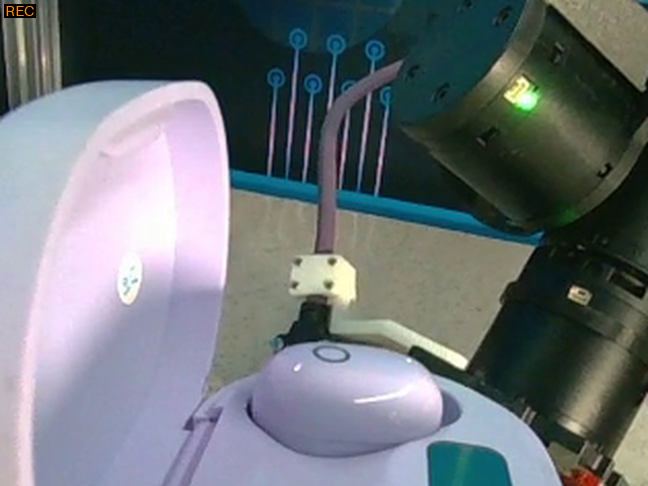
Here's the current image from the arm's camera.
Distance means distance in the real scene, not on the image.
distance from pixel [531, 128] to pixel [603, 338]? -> Somewhere around 71 mm.
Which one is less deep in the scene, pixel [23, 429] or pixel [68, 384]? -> Pixel [23, 429] is in front.
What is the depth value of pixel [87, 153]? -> It's roughly 55 mm from the lens.
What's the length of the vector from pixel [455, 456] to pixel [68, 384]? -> About 38 mm, straight-line.
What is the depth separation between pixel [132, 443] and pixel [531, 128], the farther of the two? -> I'd say 143 mm.
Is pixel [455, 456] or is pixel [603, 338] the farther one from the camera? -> It's pixel [603, 338].
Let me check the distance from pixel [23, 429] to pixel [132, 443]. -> Straight line: 37 mm.
